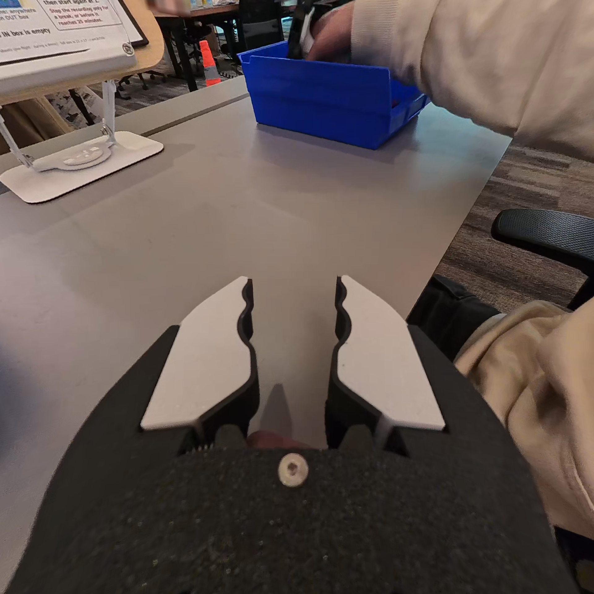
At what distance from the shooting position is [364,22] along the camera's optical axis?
0.310 m

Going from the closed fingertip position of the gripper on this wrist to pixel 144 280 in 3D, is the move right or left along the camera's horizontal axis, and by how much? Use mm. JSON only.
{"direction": "left", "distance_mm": 153}

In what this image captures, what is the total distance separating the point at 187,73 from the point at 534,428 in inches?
133.46

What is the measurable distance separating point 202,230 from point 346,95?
0.960 feet

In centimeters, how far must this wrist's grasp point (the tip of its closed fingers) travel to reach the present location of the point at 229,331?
6.3

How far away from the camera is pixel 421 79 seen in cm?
31.8

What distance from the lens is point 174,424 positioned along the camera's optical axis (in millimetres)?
61

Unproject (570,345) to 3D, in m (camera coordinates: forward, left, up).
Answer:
(0.203, -0.223, -0.039)

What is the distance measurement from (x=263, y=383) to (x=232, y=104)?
0.678 m

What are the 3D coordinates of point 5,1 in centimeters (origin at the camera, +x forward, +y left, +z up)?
(26.9, 31.5, 31.9)

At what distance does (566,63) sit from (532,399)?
312 mm

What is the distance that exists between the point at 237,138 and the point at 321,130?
157 mm

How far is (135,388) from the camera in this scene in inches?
2.73

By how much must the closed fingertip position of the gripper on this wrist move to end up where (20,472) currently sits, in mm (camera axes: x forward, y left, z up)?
(11, 170, -118)

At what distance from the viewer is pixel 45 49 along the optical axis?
290 millimetres

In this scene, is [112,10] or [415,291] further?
[112,10]

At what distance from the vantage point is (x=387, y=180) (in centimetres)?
34.4

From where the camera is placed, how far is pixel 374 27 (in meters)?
0.306

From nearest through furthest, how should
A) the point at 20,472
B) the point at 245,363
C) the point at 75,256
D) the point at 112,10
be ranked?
the point at 245,363 < the point at 20,472 < the point at 75,256 < the point at 112,10

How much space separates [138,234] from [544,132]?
1.538ft

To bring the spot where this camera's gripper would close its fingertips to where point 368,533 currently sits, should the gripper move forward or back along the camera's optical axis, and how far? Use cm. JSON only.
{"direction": "back", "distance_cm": 10.2}

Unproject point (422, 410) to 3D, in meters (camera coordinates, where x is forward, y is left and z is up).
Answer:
(0.064, -0.032, -0.029)

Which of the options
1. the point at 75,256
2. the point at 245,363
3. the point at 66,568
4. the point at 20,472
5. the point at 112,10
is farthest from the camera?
the point at 112,10

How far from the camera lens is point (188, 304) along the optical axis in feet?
0.751

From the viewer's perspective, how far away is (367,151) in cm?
40.1

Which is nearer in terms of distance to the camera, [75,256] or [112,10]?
[75,256]
